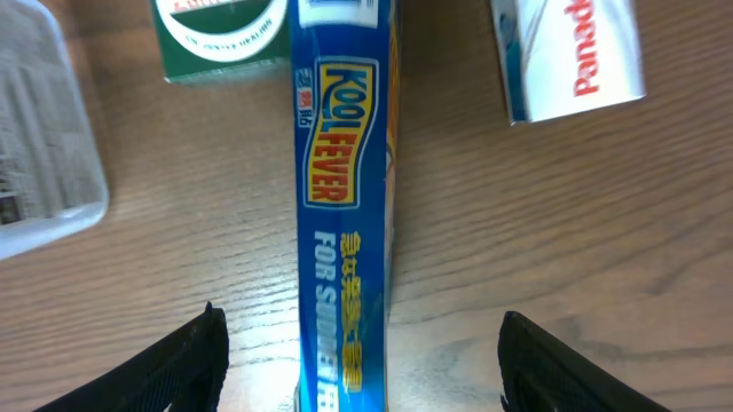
1. what is distance of the spot at (x=324, y=373) to the camera
About 9.5 centimeters
2. Pick the nearer of the spot at (x=414, y=302) and the spot at (x=367, y=258).
The spot at (x=367, y=258)
3. What distance is the spot at (x=141, y=139) from the camera at?
About 19.0 centimeters
4. So how far is the spot at (x=324, y=373) from the spot at (x=490, y=53)?
About 16.2 centimeters
5. What distance separates the spot at (x=260, y=252) from the camera?
About 19.8 centimeters
6. I want to know how far the spot at (x=91, y=294) is from the camera.
About 20.4 centimeters
7. Find the depth of the spot at (x=490, y=53).
About 18.0 centimeters
